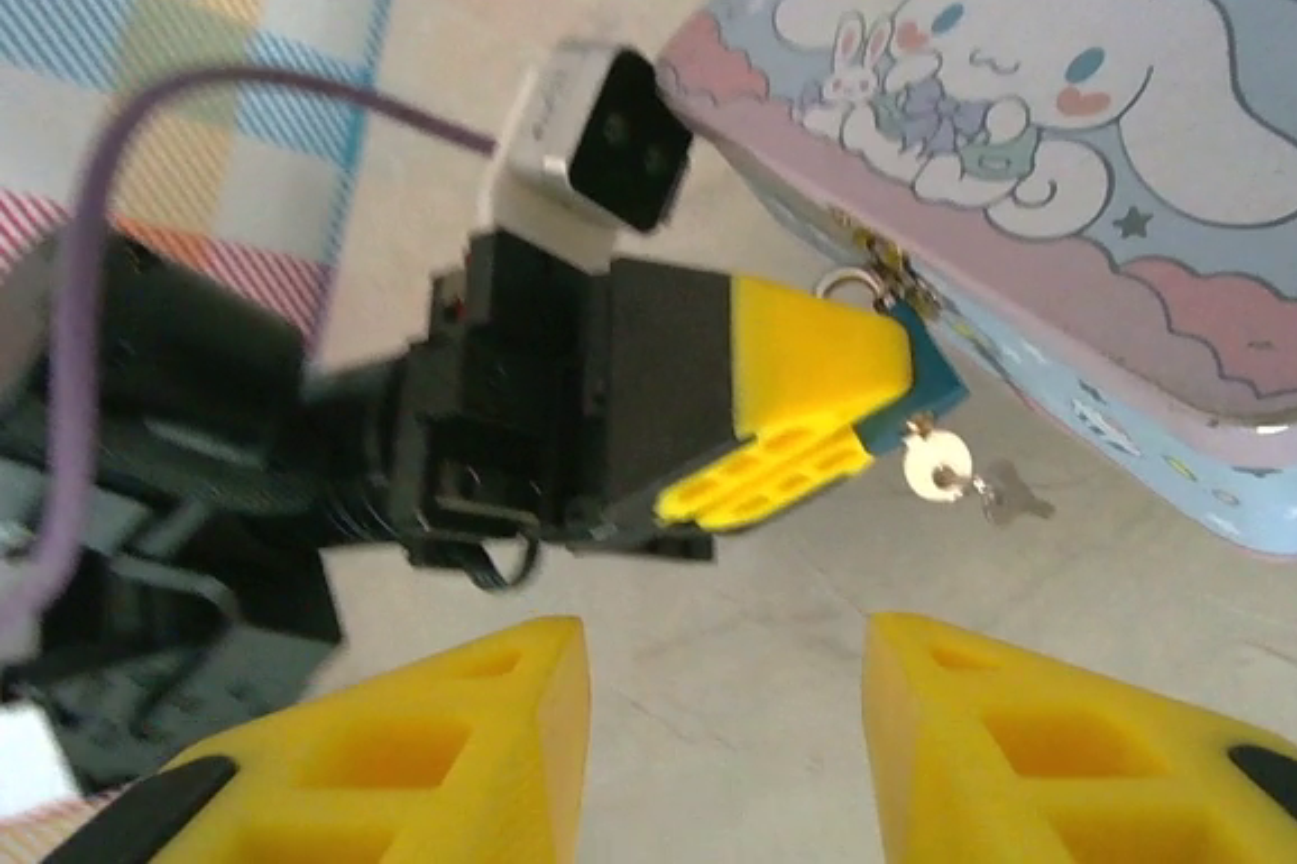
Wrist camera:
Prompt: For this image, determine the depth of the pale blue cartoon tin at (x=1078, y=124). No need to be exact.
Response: Approximately 6 inches.

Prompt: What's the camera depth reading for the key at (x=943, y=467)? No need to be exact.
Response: I'd estimate 7 inches.

